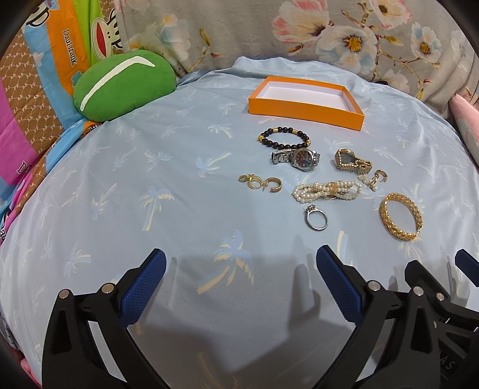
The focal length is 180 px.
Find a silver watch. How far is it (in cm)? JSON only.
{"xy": [301, 158], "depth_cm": 19.1}
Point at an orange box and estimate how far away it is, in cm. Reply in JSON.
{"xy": [320, 101], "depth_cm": 34.7}
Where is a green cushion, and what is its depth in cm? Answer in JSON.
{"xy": [130, 84], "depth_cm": 40.4}
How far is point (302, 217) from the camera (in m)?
0.153
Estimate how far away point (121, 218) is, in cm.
16.5
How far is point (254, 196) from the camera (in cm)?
17.3
